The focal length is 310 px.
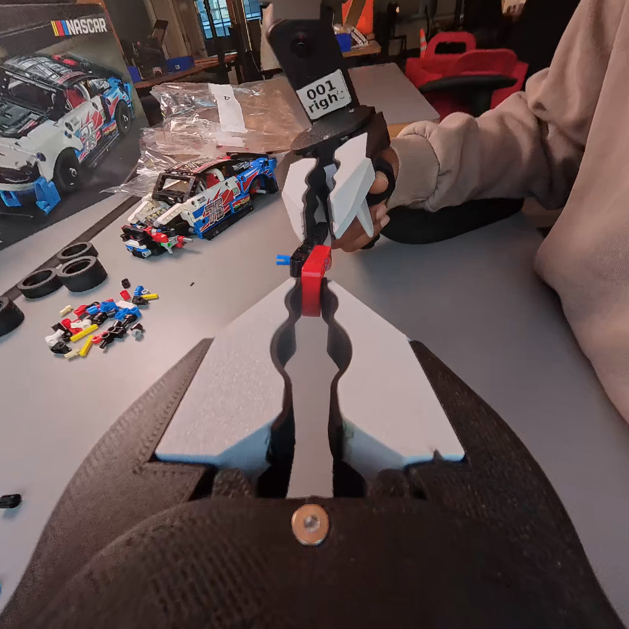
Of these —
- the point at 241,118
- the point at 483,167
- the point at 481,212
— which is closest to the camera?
the point at 483,167

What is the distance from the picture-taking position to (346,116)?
0.845 ft

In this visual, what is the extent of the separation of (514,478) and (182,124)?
632mm

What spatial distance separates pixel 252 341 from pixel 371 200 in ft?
0.634

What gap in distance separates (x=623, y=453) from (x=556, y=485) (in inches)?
1.73

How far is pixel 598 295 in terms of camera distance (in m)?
0.197

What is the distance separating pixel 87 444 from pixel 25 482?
0.121 ft

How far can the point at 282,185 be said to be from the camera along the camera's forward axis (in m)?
0.230

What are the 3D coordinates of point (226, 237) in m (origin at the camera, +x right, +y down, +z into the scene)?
(-0.116, -0.104, 0.408)

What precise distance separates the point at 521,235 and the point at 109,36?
2.349ft

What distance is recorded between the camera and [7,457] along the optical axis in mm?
211

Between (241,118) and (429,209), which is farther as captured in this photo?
(241,118)

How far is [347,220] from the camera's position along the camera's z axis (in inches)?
7.42

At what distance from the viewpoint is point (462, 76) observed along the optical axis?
808 millimetres

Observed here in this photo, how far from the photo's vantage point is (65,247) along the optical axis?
445mm

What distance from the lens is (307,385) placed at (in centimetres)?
22.5

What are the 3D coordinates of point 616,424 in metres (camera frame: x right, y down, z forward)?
(0.173, 0.062, 0.180)

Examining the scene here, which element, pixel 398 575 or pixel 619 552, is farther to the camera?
pixel 619 552

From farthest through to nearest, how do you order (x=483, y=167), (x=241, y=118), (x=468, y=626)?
(x=241, y=118) > (x=483, y=167) > (x=468, y=626)

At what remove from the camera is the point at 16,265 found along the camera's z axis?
42.0cm

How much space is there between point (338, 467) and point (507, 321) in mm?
174

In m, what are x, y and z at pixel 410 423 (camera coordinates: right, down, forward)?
(0.022, 0.024, 0.071)

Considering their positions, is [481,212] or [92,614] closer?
[92,614]
